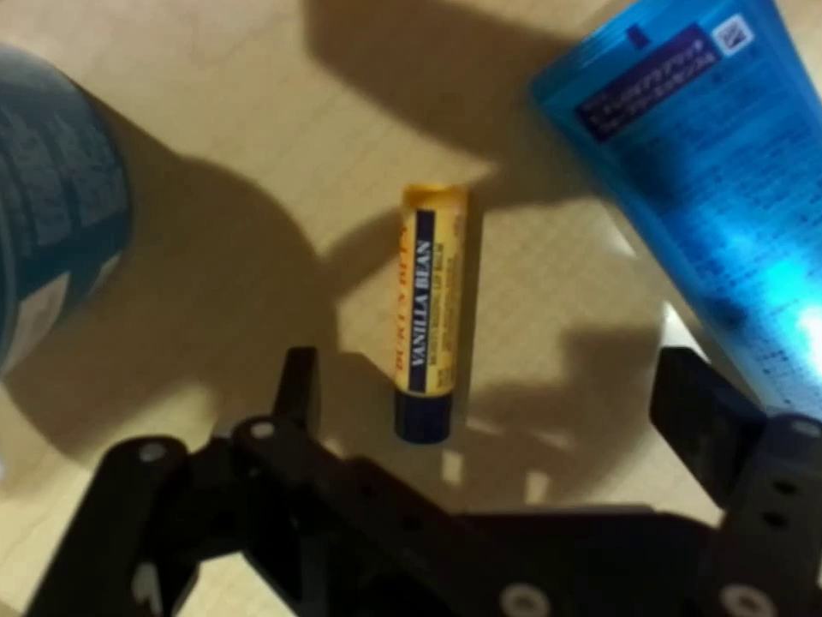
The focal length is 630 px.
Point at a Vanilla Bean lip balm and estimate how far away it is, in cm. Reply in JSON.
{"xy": [425, 308], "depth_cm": 15.3}
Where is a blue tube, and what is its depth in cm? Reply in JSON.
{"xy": [746, 209], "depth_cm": 14.1}
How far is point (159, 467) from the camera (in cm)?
10.3
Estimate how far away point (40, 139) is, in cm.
12.0
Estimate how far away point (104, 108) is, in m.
0.156
